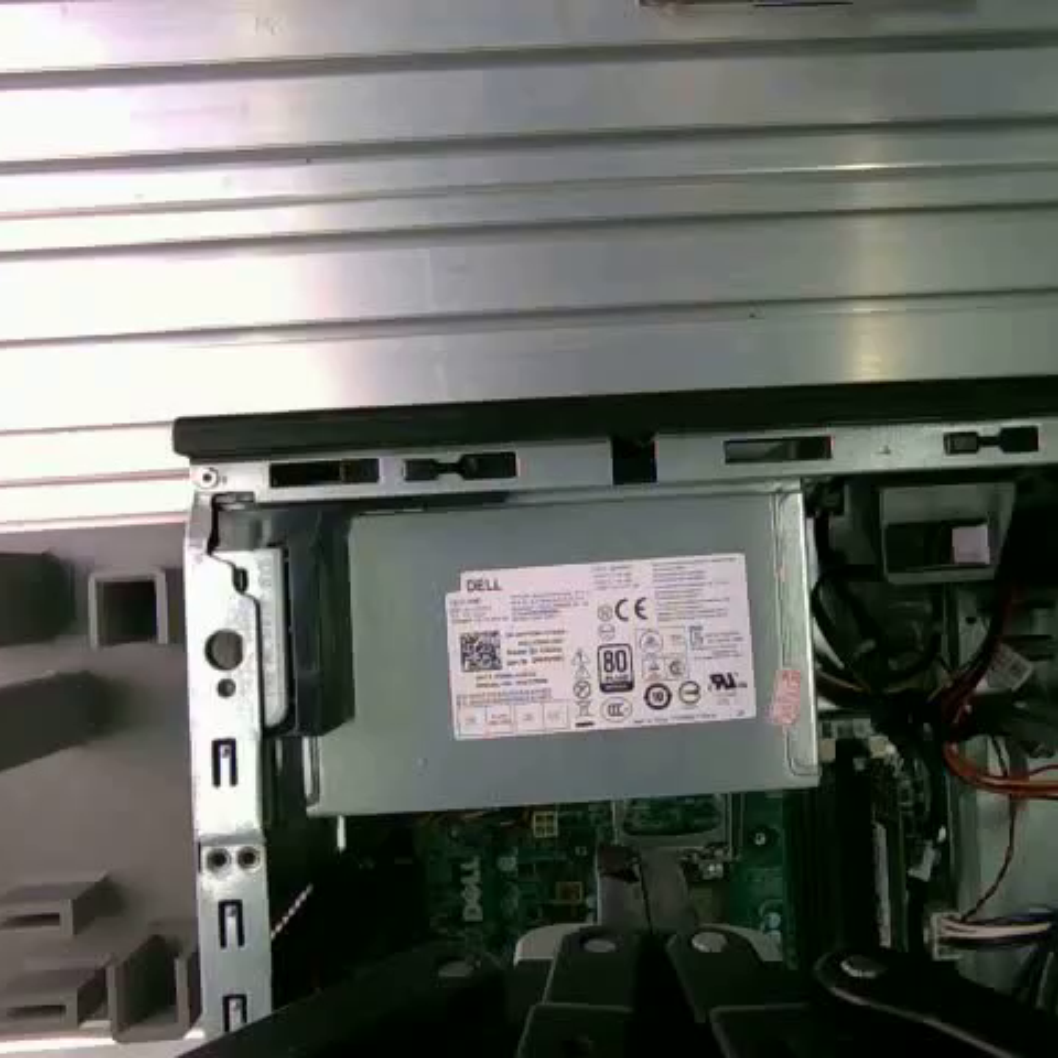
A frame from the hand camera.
The grey metal power supply box at <585, 649> measures 76 mm across.
Measured from the camera, the grey metal power supply box at <585, 649> is 223 mm away.
A ruler laid along the grey metal power supply box at <585, 649> would read about 118 mm.
